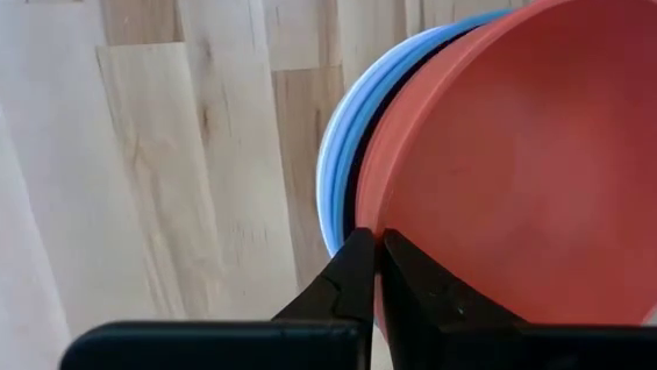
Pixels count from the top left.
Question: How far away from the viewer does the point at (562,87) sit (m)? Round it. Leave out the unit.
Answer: 0.14

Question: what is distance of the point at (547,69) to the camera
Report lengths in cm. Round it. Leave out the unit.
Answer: 14

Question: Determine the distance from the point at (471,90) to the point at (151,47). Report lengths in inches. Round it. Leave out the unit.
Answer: 7

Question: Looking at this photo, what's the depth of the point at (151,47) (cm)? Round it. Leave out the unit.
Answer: 20

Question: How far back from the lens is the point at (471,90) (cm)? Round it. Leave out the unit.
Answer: 14

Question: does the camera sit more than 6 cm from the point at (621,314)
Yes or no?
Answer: yes

